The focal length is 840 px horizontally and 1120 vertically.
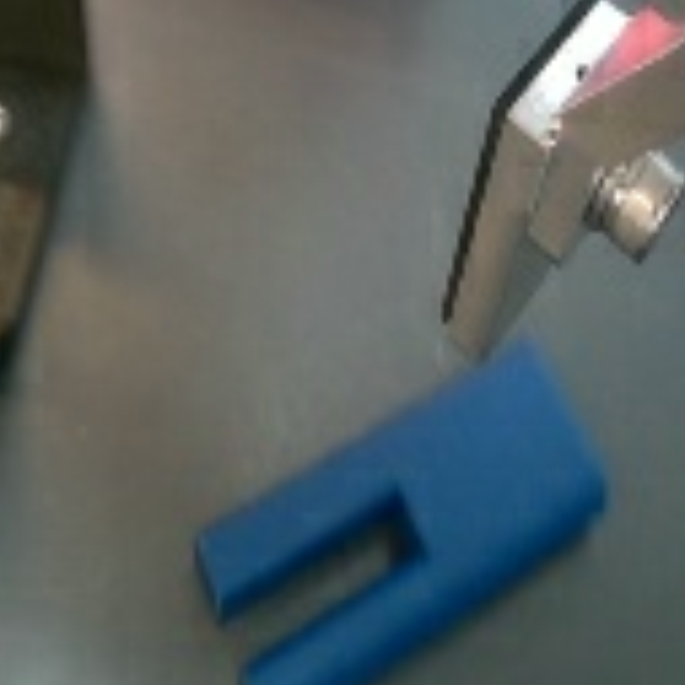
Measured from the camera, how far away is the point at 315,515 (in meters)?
0.208

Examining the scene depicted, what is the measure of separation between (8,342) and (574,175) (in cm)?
16.6

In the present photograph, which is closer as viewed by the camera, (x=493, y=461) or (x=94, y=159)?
(x=493, y=461)

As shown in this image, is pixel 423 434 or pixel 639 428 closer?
pixel 423 434

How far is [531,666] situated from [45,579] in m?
0.122

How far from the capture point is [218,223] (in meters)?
0.250

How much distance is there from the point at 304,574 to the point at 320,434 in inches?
1.17

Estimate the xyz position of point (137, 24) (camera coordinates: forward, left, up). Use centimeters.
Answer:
(27.3, 6.9, 8.1)

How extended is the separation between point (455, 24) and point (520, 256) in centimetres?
19.2

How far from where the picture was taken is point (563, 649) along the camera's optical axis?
0.223 m

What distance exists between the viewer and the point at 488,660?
0.219 meters

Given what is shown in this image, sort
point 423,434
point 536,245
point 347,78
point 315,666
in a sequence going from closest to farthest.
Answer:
1. point 536,245
2. point 315,666
3. point 423,434
4. point 347,78

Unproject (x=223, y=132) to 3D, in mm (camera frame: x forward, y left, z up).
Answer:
(263, 38, 50)

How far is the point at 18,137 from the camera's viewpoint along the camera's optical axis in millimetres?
241

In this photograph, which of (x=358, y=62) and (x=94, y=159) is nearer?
(x=94, y=159)

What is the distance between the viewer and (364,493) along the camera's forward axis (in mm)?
212

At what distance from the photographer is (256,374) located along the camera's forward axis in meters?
0.235

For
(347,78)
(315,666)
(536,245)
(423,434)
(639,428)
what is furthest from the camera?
(347,78)

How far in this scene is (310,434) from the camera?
23.2 centimetres

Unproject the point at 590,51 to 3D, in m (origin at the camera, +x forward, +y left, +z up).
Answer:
(0.113, -0.032, 0.029)

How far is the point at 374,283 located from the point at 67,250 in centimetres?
9.1

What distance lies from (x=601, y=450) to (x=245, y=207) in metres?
0.114

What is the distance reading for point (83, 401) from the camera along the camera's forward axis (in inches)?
8.78
